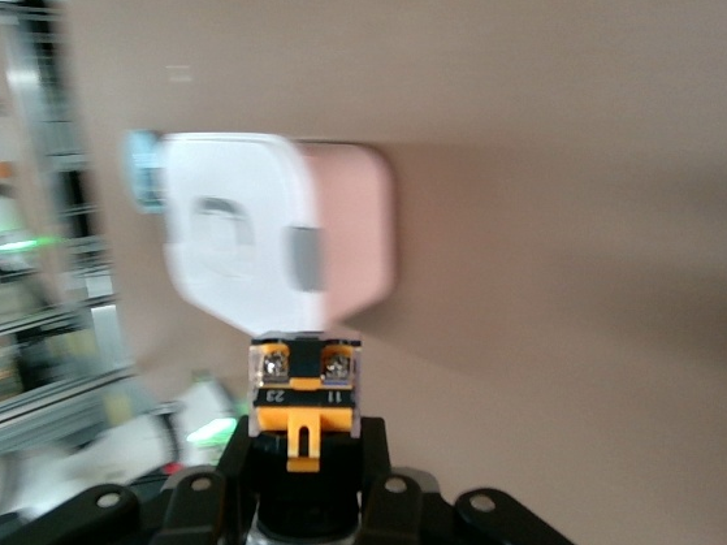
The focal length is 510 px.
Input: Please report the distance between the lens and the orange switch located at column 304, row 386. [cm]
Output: Around 13.0 centimeters.
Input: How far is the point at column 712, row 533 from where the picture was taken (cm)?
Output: Around 42.9 centimeters.
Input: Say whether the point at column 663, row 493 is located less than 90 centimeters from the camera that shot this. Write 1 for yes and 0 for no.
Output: 1
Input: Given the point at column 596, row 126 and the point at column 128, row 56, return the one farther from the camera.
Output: The point at column 128, row 56.
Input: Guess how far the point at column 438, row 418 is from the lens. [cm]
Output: Around 62.6 centimeters.
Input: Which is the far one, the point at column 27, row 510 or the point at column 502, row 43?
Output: The point at column 27, row 510.
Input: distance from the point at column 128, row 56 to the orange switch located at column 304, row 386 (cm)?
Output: Around 113.1 centimeters.
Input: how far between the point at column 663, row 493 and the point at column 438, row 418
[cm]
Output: Around 24.6 centimeters.
